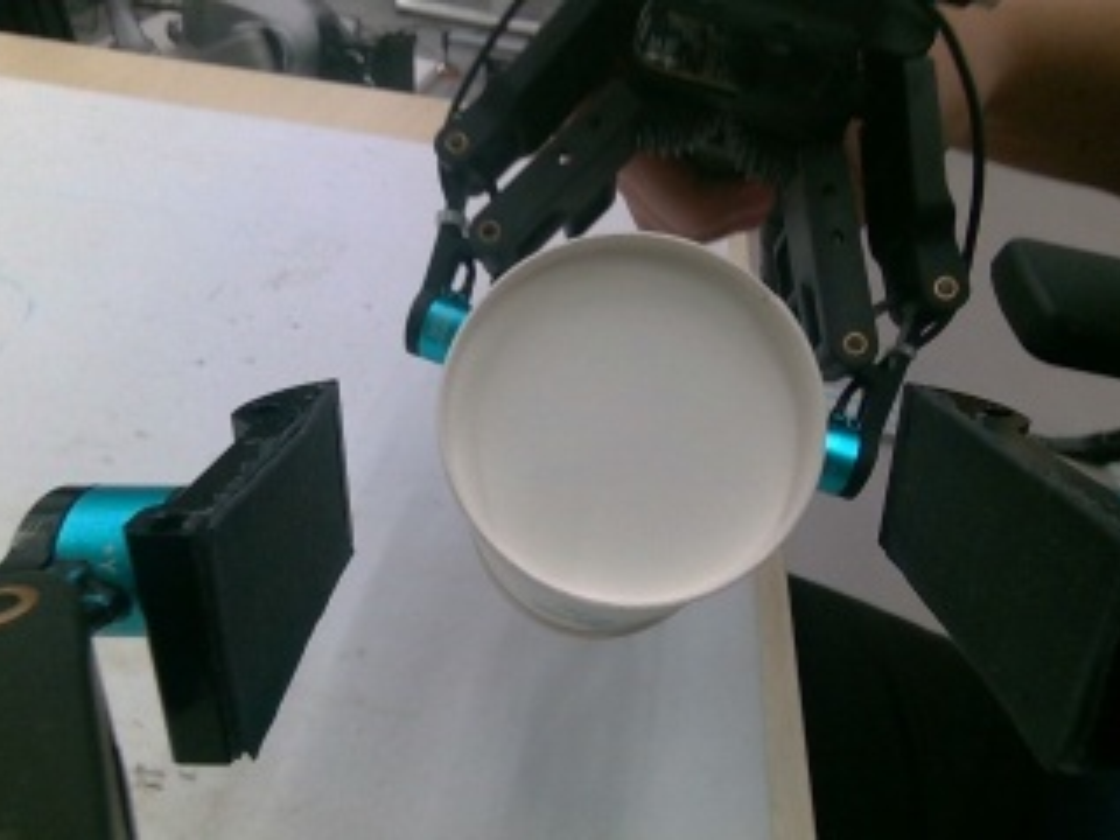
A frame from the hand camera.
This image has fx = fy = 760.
Does the white paper cup stretch wider than 2.7 centimeters? Write 1 for yes and 0 for no.

1

Need depth of the white paper cup from the camera. In centimetres, please.

11.6

